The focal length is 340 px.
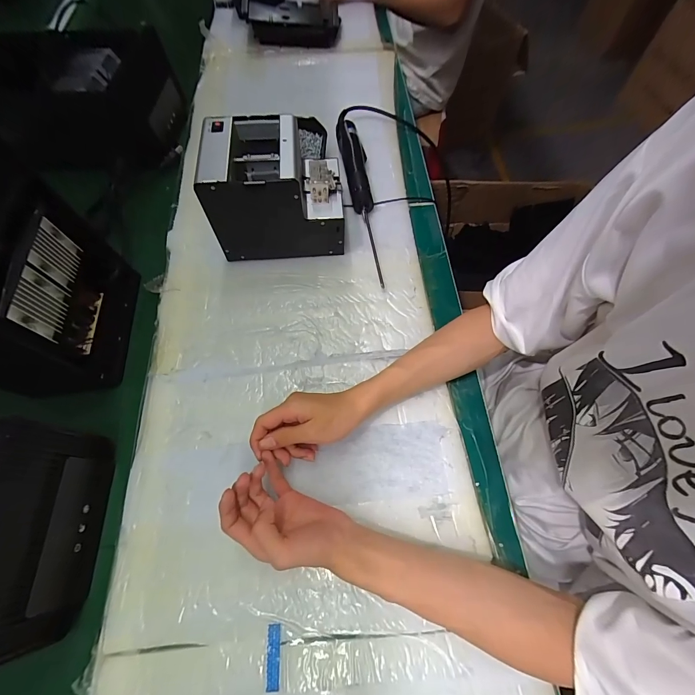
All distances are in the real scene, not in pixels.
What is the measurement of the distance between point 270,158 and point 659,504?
0.513 m

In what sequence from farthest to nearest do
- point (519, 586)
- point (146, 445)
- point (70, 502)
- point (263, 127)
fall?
point (263, 127), point (146, 445), point (70, 502), point (519, 586)

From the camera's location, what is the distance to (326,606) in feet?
1.099

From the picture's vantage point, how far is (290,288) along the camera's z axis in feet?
1.642

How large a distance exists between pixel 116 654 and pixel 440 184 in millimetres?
1248

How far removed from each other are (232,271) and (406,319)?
0.272m

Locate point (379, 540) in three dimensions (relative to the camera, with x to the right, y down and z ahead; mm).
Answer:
(31, 187, 326)

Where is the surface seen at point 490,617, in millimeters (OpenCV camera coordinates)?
(123, 232, 289)

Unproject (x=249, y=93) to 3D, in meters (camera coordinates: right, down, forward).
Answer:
(-0.230, -0.596, 0.786)

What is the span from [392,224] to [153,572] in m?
0.557

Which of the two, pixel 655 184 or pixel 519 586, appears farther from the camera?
pixel 519 586

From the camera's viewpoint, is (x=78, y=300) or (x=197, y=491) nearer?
(x=197, y=491)

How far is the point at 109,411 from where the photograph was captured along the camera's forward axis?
1.463 ft

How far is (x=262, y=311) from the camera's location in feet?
1.576

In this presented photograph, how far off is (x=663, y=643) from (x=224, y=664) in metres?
0.354

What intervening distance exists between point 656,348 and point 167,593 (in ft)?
1.573

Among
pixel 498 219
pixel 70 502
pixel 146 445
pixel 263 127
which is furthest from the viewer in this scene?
pixel 498 219

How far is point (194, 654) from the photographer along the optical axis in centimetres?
31.9

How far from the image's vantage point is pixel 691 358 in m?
0.212

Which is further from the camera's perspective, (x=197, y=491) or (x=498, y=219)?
(x=498, y=219)

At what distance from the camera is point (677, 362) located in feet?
0.731

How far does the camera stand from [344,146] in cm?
58.1

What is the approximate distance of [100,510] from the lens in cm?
37.6
